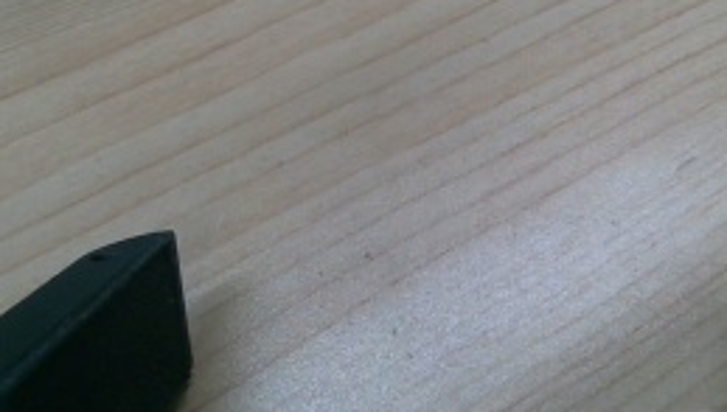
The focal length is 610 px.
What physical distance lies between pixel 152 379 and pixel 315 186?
40 millimetres

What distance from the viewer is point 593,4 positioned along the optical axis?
11.1 centimetres

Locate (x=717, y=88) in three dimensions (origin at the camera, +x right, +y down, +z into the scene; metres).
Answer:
(0.061, -0.020, 0.100)

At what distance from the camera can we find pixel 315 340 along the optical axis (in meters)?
0.09

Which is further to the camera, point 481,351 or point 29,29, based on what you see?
point 29,29

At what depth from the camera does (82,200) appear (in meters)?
0.10

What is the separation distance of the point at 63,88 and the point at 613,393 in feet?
0.33

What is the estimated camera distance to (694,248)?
0.284 ft

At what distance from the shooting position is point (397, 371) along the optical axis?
82mm

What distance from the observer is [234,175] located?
0.324ft

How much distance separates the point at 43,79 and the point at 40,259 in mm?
35

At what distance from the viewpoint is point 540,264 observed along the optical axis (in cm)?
8.7

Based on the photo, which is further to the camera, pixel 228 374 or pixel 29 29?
pixel 29 29

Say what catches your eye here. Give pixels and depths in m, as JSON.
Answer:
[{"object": "table", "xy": [453, 91], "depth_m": 0.104}]

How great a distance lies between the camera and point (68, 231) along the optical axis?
3.79 inches

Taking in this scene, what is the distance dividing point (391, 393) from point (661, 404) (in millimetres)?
36

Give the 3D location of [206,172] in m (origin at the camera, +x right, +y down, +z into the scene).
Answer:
(-0.025, -0.005, 0.099)
